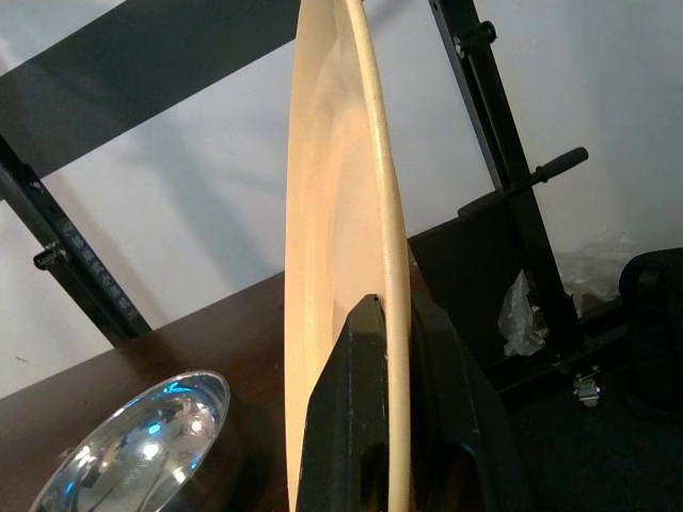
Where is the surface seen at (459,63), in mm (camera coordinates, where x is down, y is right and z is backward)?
(-297, 189, -695)

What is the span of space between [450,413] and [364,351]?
0.019m

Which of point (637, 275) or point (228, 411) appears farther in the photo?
point (637, 275)

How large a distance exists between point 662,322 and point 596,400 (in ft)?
0.658

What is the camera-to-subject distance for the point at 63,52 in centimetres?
72.8

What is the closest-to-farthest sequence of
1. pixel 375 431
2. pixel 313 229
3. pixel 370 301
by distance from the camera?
pixel 375 431 < pixel 370 301 < pixel 313 229

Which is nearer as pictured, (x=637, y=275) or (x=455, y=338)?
(x=455, y=338)

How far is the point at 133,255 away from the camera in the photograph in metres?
0.909

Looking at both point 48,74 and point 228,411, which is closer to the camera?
point 228,411

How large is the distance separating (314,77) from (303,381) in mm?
140

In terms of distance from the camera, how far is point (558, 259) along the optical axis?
92.1cm

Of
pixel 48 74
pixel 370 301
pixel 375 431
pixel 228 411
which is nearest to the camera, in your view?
pixel 375 431

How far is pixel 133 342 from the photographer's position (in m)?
0.758

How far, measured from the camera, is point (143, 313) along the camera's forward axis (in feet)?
3.106

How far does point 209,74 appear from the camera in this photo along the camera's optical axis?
0.751 m

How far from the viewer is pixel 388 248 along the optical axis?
7.2 cm

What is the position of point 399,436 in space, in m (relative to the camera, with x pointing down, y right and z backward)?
(0.029, 0.009, -0.065)

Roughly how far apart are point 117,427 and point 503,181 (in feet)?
2.252

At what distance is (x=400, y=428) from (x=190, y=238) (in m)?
0.894

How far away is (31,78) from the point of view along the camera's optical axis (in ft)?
2.445

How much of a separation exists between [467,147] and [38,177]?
0.810m

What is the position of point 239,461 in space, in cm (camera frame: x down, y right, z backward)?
(15.5, -7.4, -30.7)

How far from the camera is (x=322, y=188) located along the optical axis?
19.9 cm
